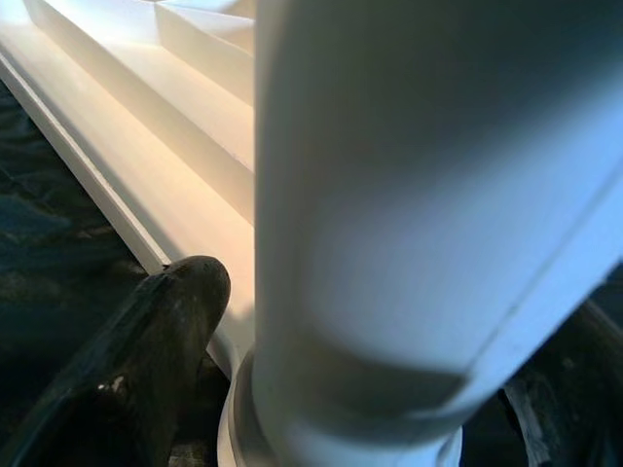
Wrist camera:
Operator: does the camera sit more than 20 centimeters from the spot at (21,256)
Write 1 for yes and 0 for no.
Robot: 0
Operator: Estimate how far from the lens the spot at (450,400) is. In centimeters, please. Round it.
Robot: 6 centimeters
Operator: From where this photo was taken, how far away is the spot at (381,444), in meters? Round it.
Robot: 0.06 meters
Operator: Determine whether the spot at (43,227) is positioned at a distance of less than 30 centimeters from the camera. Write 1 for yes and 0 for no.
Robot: 1
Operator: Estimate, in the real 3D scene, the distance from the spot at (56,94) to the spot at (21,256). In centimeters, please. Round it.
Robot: 11 centimeters
